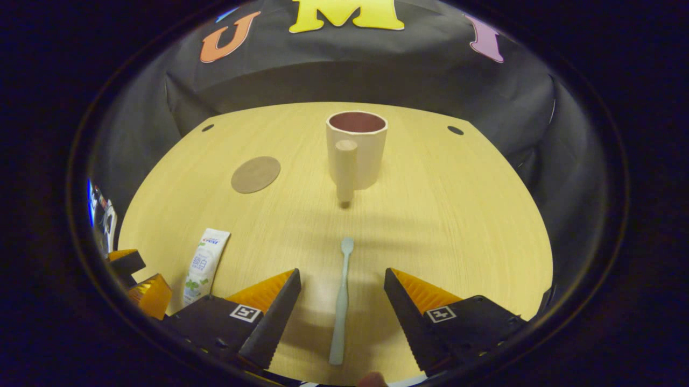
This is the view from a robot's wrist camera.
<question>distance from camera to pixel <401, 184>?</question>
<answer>26.0 cm</answer>
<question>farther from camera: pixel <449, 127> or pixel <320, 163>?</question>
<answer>pixel <449, 127></answer>
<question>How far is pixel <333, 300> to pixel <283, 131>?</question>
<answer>39.0 cm</answer>
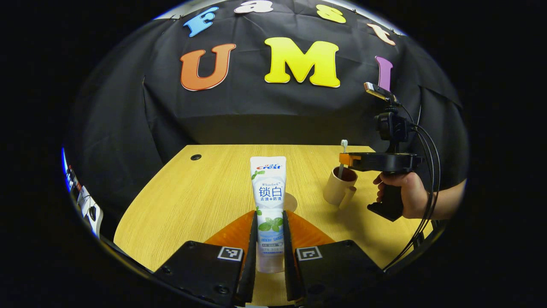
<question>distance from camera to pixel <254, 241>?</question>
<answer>8.9 cm</answer>
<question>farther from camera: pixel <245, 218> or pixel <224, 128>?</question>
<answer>pixel <224, 128></answer>
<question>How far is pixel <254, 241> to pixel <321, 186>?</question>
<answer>36.8 cm</answer>
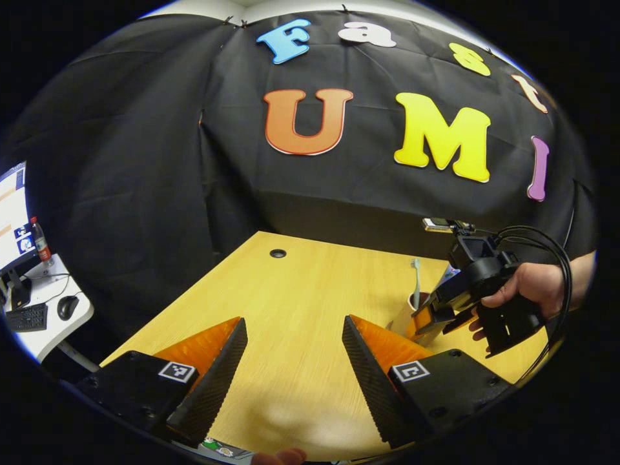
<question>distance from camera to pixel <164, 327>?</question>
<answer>28.2 cm</answer>
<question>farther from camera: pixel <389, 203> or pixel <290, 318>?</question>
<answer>pixel <389, 203></answer>
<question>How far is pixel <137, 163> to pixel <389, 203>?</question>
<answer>84.7 cm</answer>
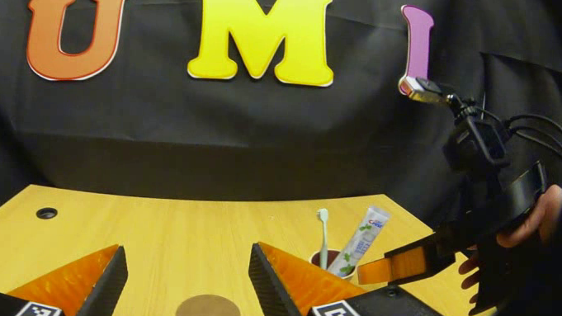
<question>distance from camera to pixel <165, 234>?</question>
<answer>46.3 cm</answer>
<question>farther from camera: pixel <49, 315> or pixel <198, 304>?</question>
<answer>pixel <198, 304></answer>
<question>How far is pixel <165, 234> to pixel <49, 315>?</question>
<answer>45.8 cm</answer>
